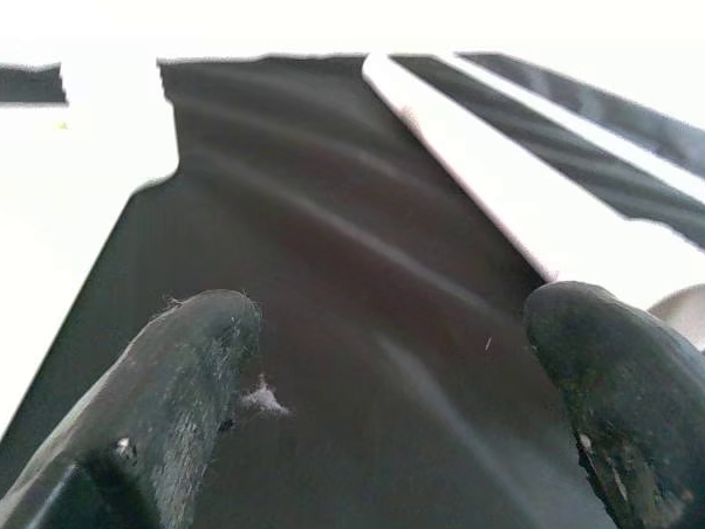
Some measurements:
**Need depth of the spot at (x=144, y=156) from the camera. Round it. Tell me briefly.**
The depth of the spot at (x=144, y=156) is 27 centimetres.

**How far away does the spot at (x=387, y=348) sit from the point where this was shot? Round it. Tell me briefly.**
Along the camera's viewing axis, the spot at (x=387, y=348) is 17 centimetres out.

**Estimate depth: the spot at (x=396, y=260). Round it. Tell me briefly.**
The estimated depth of the spot at (x=396, y=260) from the camera is 22 centimetres.

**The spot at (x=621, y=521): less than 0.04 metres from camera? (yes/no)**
no

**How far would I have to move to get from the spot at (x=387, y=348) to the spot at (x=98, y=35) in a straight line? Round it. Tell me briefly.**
Measured point to point, the spot at (x=387, y=348) and the spot at (x=98, y=35) are 46 centimetres apart.

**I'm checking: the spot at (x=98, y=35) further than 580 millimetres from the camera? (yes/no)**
no

